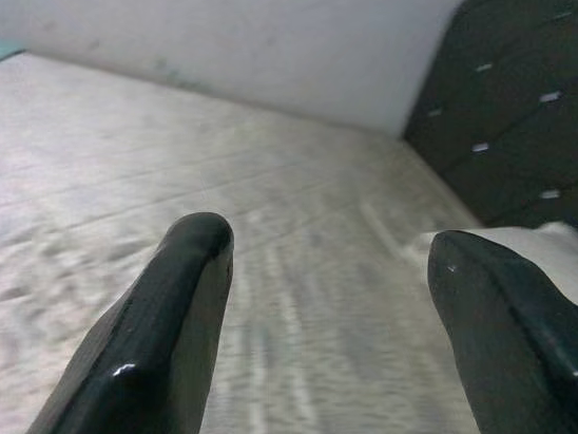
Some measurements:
(1) Please give distance of the spot at pixel x=213, y=308 from the spot at pixel x=551, y=335. Give it in mm. Number only.
Solution: 59
(2) For this image, determine the depth of the spot at pixel x=403, y=400. Give it in mm. Number only.
Solution: 559
(3) What depth does the camera see the spot at pixel x=305, y=298 at (mm)? Number only.
Solution: 675
(4) For the log: distance between the spot at pixel x=541, y=234 and the spot at pixel x=305, y=298 (mm)? Number only.
Solution: 460
(5) Which one's nearer, the spot at pixel x=213, y=308 or the spot at pixel x=392, y=398?
Solution: spot at pixel x=213, y=308
(6) Can you tell if the spot at pixel x=551, y=335 is closer to the camera than the spot at pixel x=29, y=144? Yes or no?
Solution: yes
(7) What's the camera's distance to the spot at pixel x=541, y=234 (mm)? Number only.
Solution: 771
